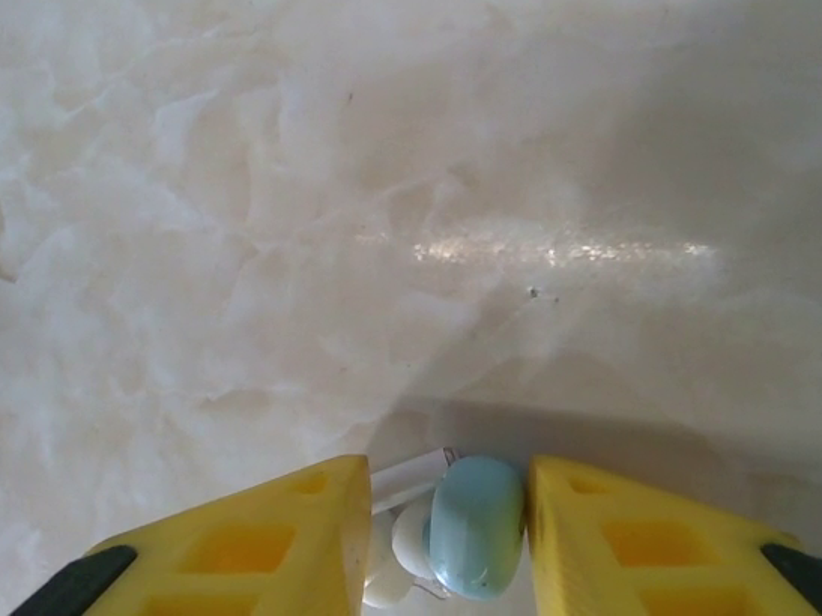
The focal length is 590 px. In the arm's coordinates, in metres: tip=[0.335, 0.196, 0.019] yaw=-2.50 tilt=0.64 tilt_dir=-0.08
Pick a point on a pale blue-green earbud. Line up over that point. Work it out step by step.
Pale blue-green earbud: pixel (475, 547)
Spot straight below the gripper: (449, 485)
Offset right in the image ~ 0.007 m
Offset up in the image ~ -0.008 m
Image right, in the arm's axes = (cos(yaw), sin(yaw)) = (cos(-2.50), sin(-2.50)) = (-0.801, -0.598)
Image up, in the arm's axes = (-sin(yaw), cos(yaw)) = (0.598, -0.801)
Move = offset right * image right + offset up * image up = 0.007 * (-0.801, -0.598) + (-0.008) * (0.598, -0.801) = (-0.010, 0.002) m
New position = tip + move = (0.335, 0.196) + (-0.010, 0.002) = (0.325, 0.198) m
Length of the move = sqrt((-0.010)**2 + 0.002**2) = 0.010 m
Already lined up (within 0.02 m)? 0.010 < 0.02, so yes
